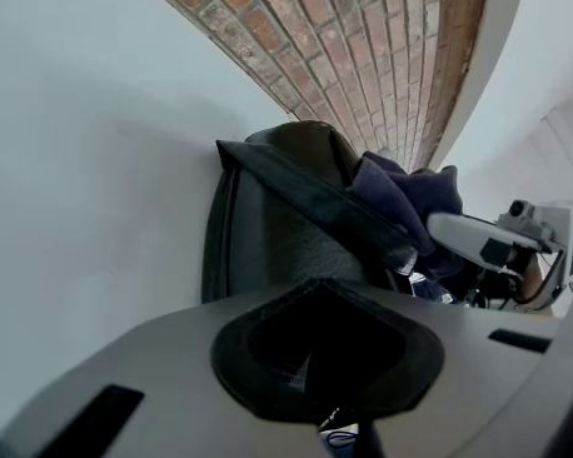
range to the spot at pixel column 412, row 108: 60 centimeters
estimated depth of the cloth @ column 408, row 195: 13 centimeters
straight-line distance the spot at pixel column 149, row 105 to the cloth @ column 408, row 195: 26 centimeters
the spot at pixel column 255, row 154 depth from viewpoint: 16 centimeters
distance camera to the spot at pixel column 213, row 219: 17 centimeters
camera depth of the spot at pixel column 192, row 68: 21 centimeters
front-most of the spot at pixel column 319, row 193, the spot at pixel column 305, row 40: the spot at pixel column 319, row 193
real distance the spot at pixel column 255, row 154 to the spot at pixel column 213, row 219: 7 centimeters
